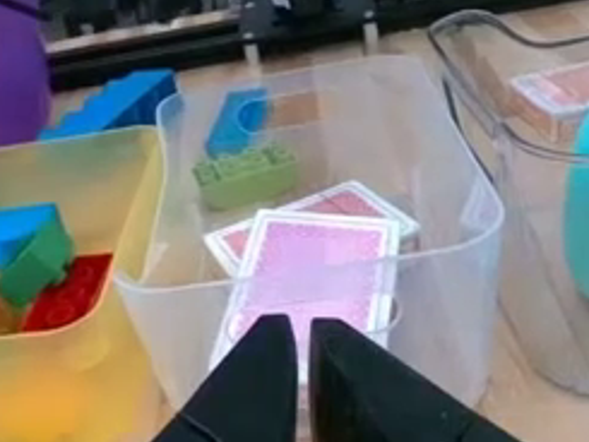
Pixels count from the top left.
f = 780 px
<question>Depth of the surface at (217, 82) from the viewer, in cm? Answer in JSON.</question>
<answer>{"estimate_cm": 67.9}</answer>
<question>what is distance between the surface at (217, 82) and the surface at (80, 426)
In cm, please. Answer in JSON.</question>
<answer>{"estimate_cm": 42.6}</answer>
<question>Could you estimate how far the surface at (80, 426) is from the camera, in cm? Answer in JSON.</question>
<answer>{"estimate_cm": 30.5}</answer>
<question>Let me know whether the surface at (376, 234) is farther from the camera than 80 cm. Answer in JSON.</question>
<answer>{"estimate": false}</answer>
